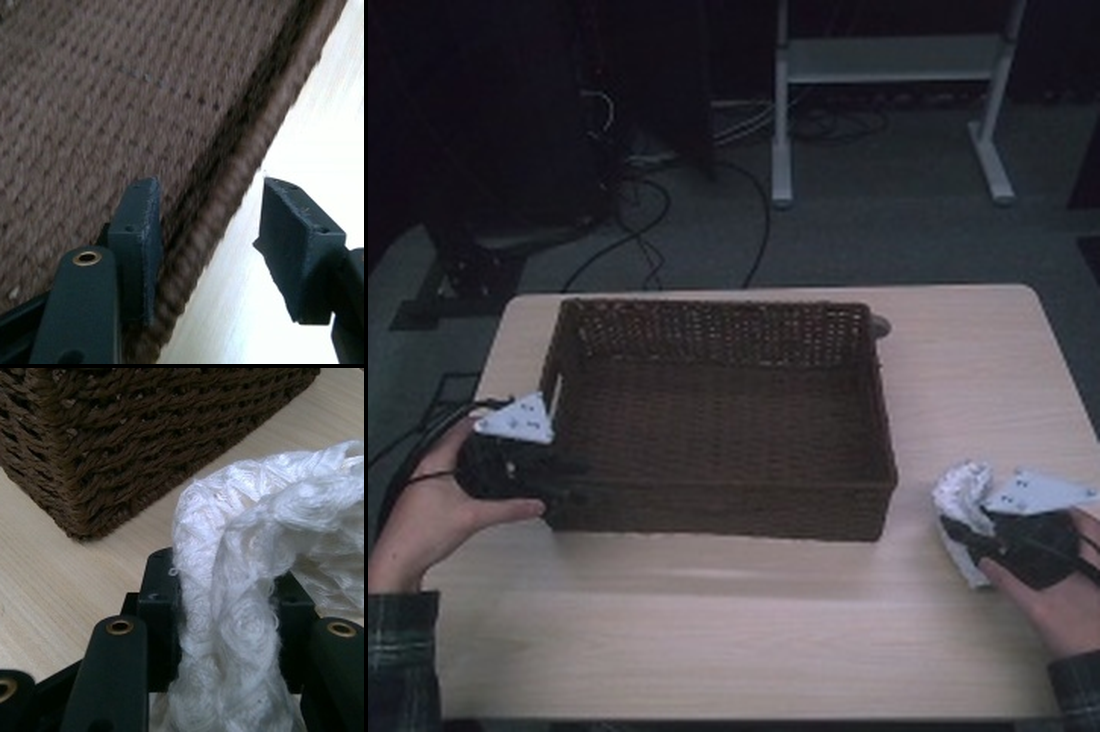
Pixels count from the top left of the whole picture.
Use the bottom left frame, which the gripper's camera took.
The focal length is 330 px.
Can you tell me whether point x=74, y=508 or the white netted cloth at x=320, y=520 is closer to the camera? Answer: the white netted cloth at x=320, y=520
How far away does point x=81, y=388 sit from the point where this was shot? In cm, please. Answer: 11.4cm
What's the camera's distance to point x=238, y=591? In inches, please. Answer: 2.9in
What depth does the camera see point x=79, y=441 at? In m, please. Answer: 0.127m
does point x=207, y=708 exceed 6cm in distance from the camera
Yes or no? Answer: yes
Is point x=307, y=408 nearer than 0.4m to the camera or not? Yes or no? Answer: yes
